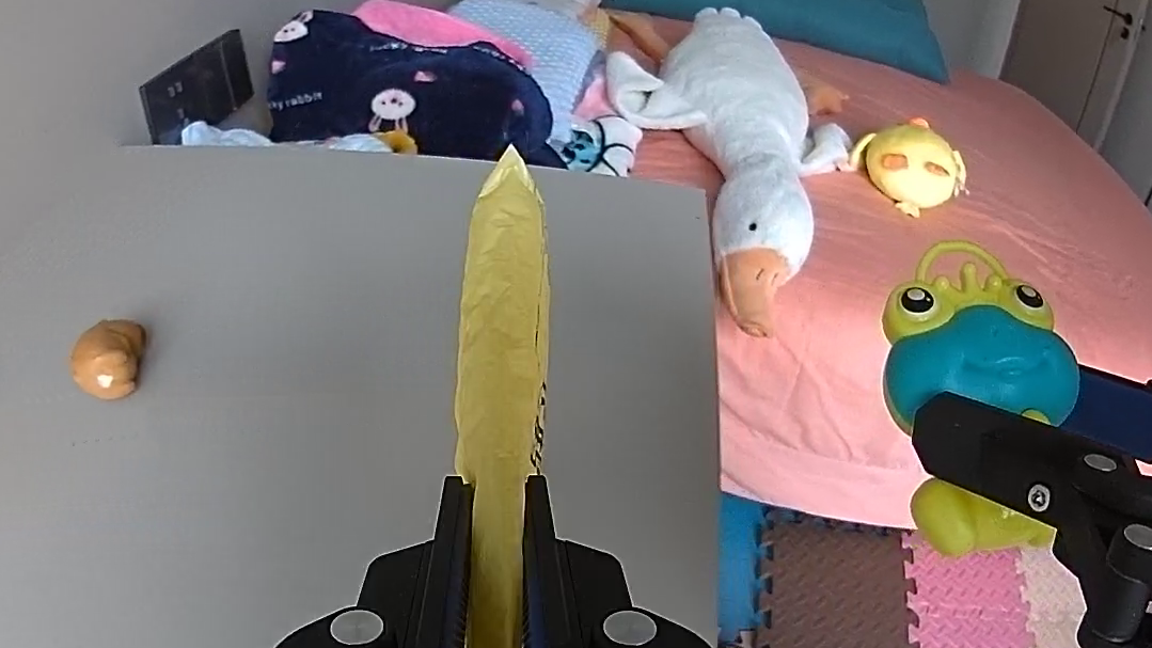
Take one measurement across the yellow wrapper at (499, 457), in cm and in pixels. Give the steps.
True span ≈ 1.5 cm
Edges: (455, 455), (540, 460)
Span in the image = √((540 - 455)² + (460 - 455)²) = 85 px
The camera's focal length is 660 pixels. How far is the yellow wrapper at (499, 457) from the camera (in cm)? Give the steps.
Distance = focal length · true span / span in the image = 660 · 1.5 / 85 = 11.6 cm
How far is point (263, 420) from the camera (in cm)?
28.4
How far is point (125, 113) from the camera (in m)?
0.499
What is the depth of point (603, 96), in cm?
101.0
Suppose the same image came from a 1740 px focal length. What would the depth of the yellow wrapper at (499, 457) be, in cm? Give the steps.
Distance = focal length · true span / span in the image = 1740 · 1.5 / 85 = 30.7 cm
